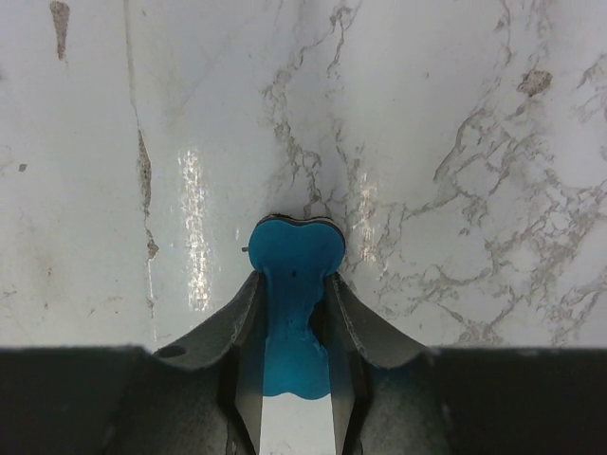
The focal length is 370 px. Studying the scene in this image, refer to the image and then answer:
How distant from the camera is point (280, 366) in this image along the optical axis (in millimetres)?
141

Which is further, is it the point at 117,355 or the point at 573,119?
the point at 573,119

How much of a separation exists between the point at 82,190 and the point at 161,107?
5.0 cm

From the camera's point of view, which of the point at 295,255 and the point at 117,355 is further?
the point at 295,255

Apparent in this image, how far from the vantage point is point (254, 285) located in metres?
0.127

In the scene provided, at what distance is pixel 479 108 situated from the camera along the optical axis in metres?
0.147

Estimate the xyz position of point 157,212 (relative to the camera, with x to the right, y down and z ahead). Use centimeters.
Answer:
(-6.2, -0.7, 15.9)

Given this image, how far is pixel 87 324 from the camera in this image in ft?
0.562

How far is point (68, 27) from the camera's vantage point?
5.69 inches

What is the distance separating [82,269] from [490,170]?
183 mm

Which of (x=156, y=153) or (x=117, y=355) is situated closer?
(x=117, y=355)

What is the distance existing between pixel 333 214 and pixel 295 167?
26 mm

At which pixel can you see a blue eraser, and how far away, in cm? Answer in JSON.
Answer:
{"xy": [294, 251], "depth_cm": 13.4}

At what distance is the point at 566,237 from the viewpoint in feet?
0.516

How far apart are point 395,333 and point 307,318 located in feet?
0.178

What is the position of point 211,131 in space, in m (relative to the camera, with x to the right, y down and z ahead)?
(-0.037, -0.040, 0.152)

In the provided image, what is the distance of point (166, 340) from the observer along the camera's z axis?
17.2cm

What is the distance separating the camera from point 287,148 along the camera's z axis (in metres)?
0.152
